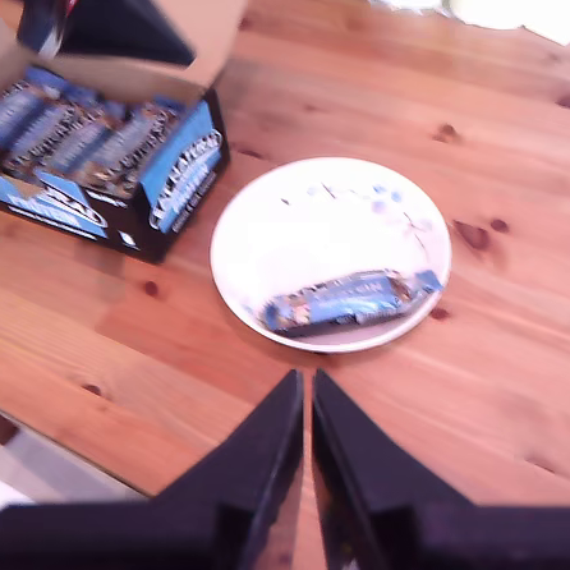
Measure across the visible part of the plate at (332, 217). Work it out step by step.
Real size ≈ 19.4 cm
Opposite edges: (211, 254), (450, 254)
Size in pixels = 450 − 211 = 239 px
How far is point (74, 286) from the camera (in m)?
0.512
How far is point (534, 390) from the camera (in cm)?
42.6
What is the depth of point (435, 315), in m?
0.469
